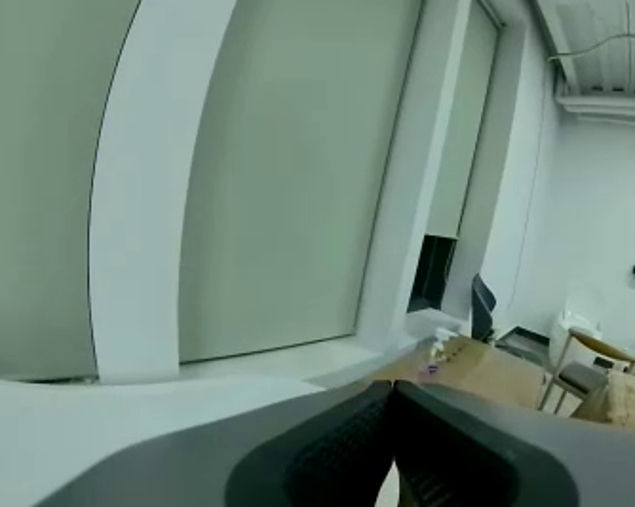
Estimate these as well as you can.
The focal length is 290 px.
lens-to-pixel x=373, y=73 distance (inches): 42.0
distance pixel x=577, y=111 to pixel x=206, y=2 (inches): 131.0
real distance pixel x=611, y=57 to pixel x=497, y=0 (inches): 57.3
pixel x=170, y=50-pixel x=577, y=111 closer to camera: pixel x=170, y=50
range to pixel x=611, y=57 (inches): 55.4
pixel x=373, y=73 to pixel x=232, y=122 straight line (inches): 25.1
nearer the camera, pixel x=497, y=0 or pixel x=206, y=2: pixel x=206, y=2
